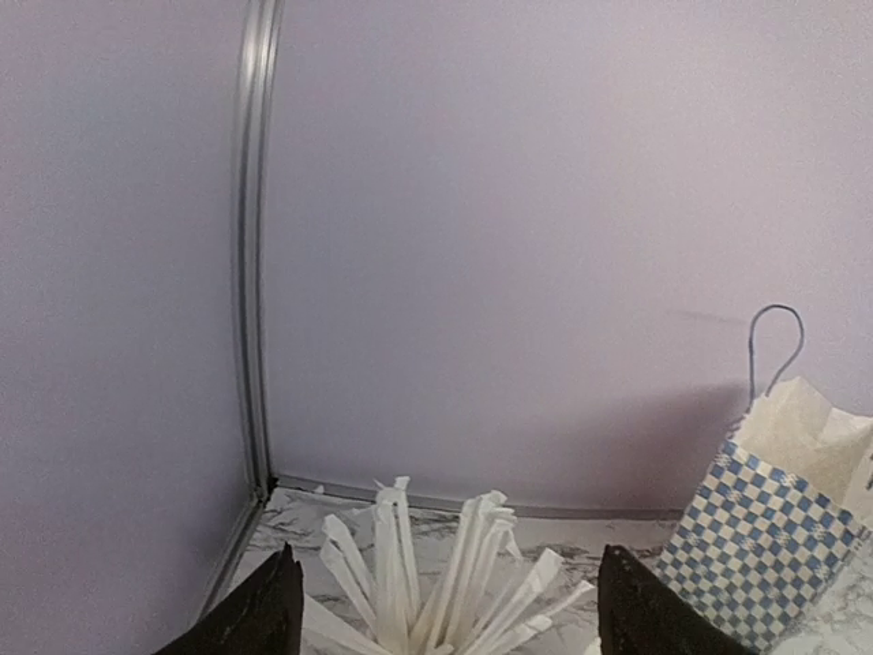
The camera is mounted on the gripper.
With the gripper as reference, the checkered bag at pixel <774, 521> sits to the right.
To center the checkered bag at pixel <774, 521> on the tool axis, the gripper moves 260 mm right and 163 mm down.
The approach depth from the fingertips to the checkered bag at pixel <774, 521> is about 133 mm.
